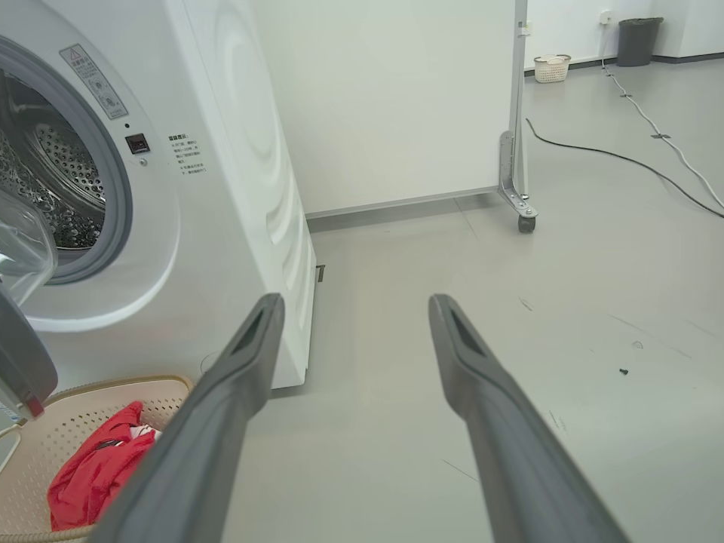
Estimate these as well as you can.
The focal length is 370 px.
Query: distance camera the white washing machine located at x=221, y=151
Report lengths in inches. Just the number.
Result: 17.6
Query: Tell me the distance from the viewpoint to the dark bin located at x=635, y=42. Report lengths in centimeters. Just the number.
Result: 261.6
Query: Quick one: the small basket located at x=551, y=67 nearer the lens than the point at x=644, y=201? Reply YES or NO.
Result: NO
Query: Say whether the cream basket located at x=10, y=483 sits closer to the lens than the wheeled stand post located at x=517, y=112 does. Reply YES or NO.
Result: YES
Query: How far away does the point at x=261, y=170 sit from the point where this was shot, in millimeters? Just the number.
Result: 628
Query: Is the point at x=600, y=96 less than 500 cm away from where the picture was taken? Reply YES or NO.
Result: YES
